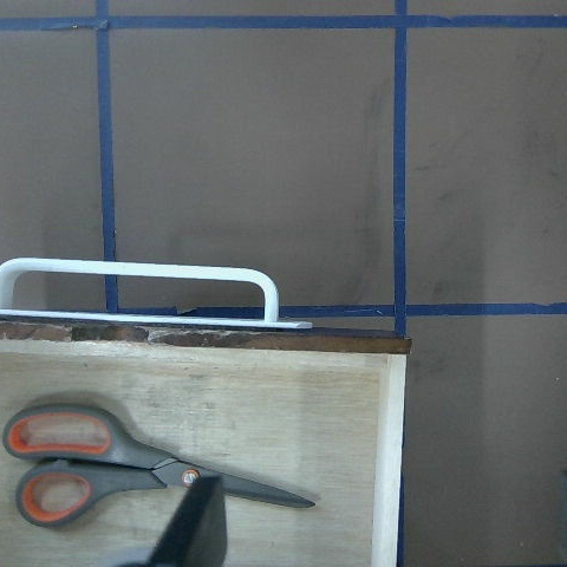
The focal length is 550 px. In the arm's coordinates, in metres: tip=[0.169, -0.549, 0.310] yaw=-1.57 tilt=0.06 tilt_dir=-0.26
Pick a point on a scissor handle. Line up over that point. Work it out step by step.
Scissor handle: pixel (56, 430)
Where the gripper would land: (361, 363)
Offset right in the image ~ -0.194 m
Offset up in the image ~ -0.038 m
Image right, in the arm's axes = (cos(yaw), sin(yaw)) = (cos(-1.57), sin(-1.57)) = (0.001, -1.000)
Image up, in the arm's axes = (-sin(yaw), cos(yaw)) = (1.000, 0.001)
Move = offset right * image right + offset up * image up = -0.194 * (0.001, -1.000) + (-0.038) * (1.000, 0.001) = (-0.038, 0.194) m
Target = tip + move = (0.169, -0.549) + (-0.038, 0.194) = (0.131, -0.355) m
Distance to move = sqrt((-0.038)**2 + 0.194**2) = 0.198 m
Lined up before the move (within 0.02 m)? 0.198 >= 0.02, so no
